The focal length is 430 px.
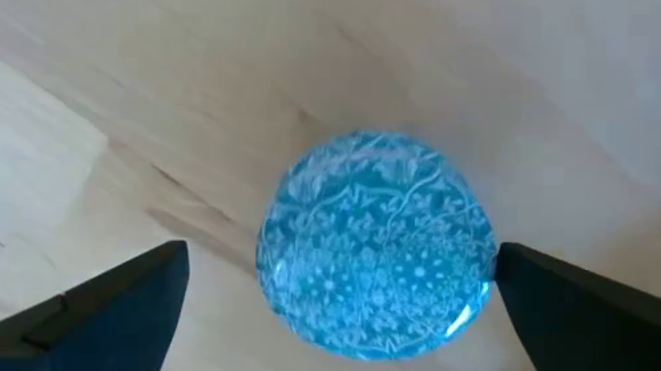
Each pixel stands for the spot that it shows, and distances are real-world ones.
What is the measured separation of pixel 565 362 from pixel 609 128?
79 mm

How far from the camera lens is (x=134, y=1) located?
124 millimetres

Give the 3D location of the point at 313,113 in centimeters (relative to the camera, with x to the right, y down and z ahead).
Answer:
(-0.6, -2.2, 13.5)

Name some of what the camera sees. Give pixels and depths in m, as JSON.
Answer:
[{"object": "blue patterned ball", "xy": [378, 244], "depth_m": 0.103}]

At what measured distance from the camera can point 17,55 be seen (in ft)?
0.430

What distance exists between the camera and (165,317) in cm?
9.2

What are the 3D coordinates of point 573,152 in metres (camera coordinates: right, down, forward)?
(0.074, -0.010, 0.136)

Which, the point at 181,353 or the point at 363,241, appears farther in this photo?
the point at 181,353

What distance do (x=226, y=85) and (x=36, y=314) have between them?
3.39 inches

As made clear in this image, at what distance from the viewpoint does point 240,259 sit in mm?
157

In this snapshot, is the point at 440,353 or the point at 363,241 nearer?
the point at 363,241

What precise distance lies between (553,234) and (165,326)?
12.4cm

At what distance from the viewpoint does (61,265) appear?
16.1 centimetres

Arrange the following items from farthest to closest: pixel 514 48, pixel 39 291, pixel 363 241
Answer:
pixel 39 291
pixel 514 48
pixel 363 241

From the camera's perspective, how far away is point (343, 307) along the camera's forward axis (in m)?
0.107

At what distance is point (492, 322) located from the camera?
0.162 metres

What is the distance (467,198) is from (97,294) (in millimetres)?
82

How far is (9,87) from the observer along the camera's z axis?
0.135 metres
